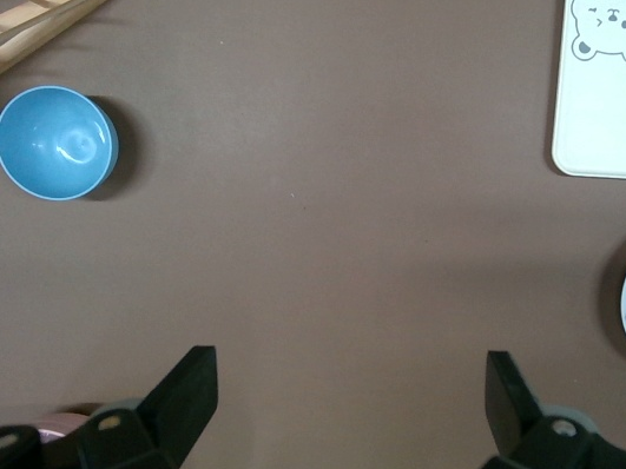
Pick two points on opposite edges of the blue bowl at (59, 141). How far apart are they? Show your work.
True size ≈ 13.5 cm
Edge pixels: (58, 86), (58, 199)
Apparent size = 199 - 86 = 113 px
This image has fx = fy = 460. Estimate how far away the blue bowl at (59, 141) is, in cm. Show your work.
Depth = focal length × true size / apparent size = 460 × 13.5 / 113 = 55.0 cm
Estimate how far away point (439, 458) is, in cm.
65.6
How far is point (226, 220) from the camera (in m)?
0.606
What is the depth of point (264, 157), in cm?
60.0
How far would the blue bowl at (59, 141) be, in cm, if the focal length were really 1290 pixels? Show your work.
Depth = focal length × true size / apparent size = 1290 × 13.5 / 113 = 154.1 cm
